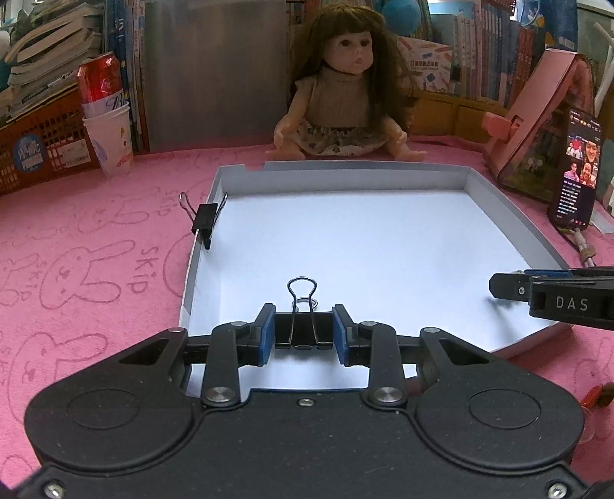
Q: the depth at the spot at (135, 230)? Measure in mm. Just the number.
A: 247
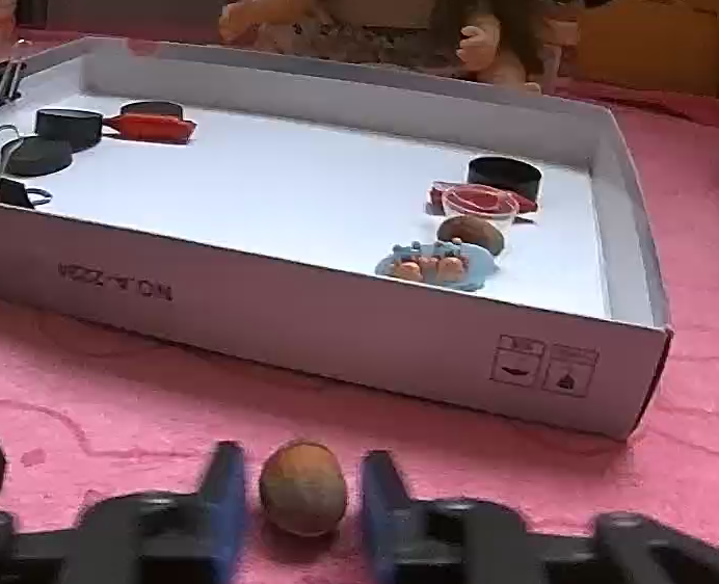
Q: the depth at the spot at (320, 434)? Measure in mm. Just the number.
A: 195
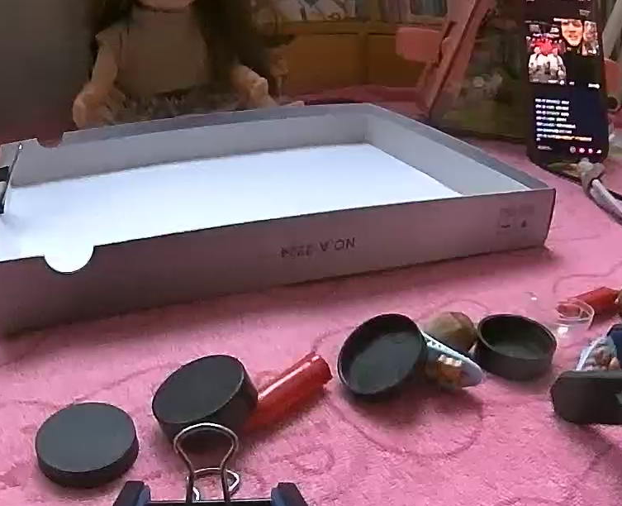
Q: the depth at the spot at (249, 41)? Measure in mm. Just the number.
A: 576
